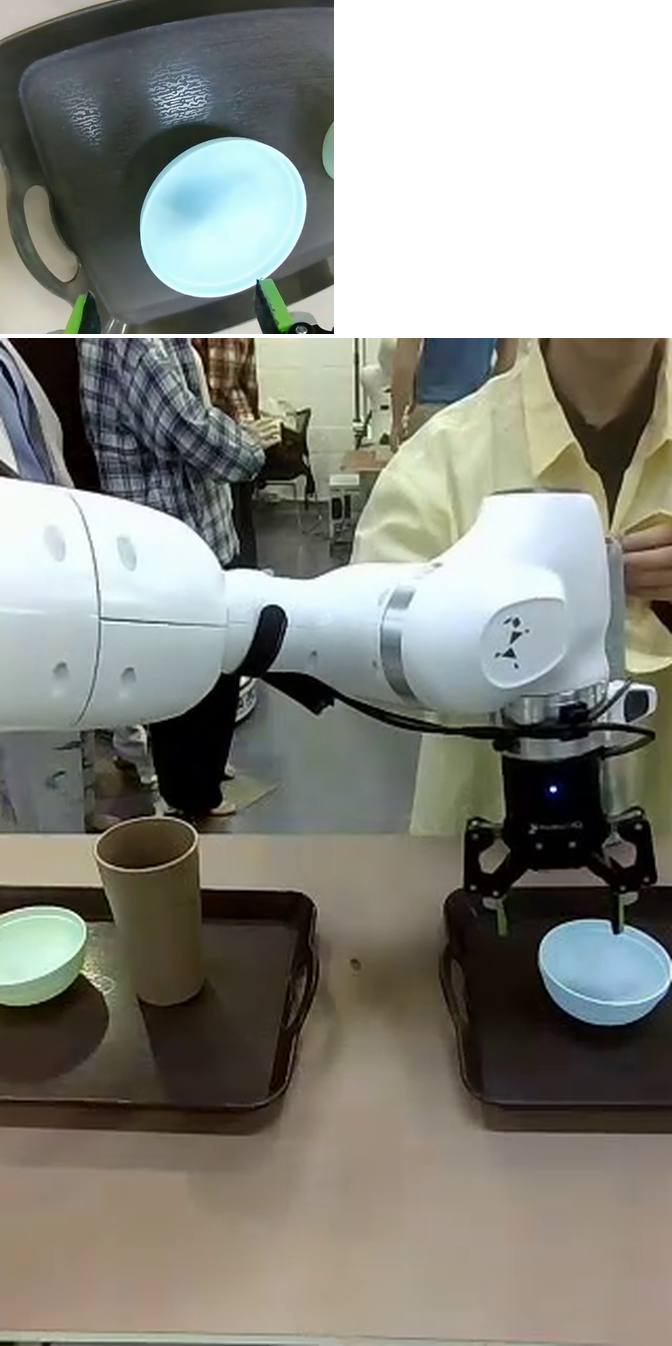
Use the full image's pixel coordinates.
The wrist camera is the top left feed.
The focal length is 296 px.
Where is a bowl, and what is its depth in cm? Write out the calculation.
Location: (223, 216)
Opposite edges: (147, 262), (298, 170)
Apparent span = sqrt((298 - 147)**2 + (262 - 170)**2) = 177 px
True span ~ 11.2 cm
Distance = focal length * true span / apparent span = 296 * 11.2 / 177 = 18.7 cm
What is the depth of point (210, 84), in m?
0.20
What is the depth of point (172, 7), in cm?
16.7
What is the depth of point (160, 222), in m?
0.17
